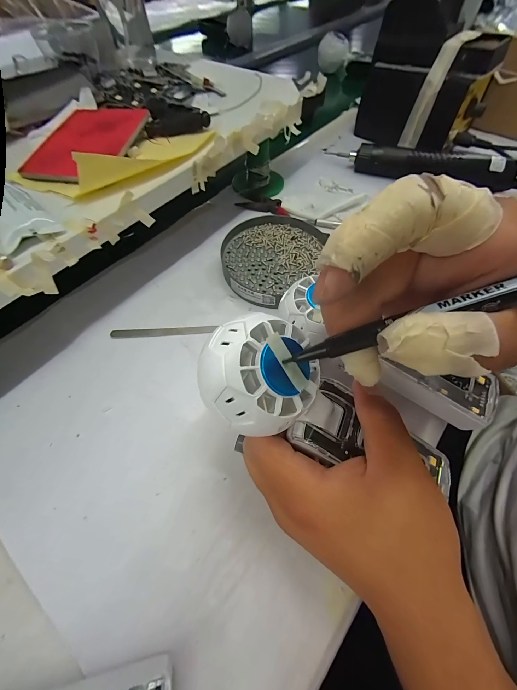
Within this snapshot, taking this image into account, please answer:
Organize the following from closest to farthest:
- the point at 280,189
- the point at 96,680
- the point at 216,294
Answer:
the point at 96,680 < the point at 216,294 < the point at 280,189

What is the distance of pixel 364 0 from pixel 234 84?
1458mm

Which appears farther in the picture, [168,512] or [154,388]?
[154,388]

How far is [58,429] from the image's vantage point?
205 mm

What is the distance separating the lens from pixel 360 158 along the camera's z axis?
37.7 centimetres

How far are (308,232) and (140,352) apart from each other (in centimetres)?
21.8

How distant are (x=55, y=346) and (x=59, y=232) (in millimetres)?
105

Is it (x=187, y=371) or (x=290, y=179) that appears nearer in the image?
(x=187, y=371)

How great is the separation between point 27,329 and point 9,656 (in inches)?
8.63

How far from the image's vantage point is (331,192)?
364mm

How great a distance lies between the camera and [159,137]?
0.260m

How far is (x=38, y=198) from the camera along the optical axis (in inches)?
8.27

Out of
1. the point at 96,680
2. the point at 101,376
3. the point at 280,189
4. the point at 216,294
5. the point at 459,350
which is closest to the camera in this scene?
the point at 459,350

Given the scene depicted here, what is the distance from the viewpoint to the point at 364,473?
0.439 ft

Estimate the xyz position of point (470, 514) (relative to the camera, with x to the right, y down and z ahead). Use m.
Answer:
(0.221, 0.176, 0.288)

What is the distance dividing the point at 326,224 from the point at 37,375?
1.082 feet

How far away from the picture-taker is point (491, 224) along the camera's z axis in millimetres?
88

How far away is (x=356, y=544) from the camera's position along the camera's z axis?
12.3 centimetres

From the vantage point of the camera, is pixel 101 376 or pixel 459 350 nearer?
pixel 459 350

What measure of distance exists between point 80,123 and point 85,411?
0.815ft

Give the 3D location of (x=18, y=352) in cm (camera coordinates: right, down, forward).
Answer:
(-20.8, 0.6, 23.9)

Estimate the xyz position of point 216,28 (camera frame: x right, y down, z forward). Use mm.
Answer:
(-106, -805, 703)

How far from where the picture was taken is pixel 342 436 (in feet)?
0.520
